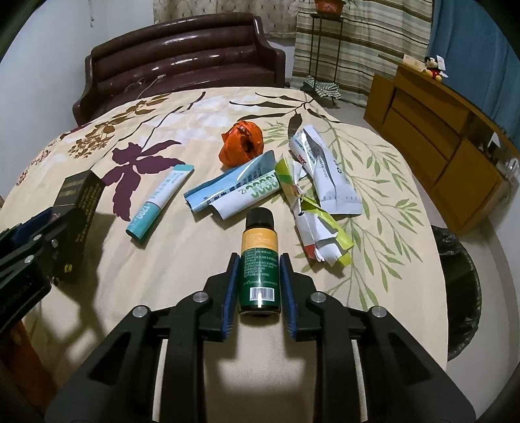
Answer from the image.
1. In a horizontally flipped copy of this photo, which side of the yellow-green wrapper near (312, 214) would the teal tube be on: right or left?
right
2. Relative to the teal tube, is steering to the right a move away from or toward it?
away from
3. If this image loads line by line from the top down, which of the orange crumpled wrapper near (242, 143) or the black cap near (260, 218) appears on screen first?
the orange crumpled wrapper
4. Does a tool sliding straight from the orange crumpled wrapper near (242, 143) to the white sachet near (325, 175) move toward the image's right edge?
yes
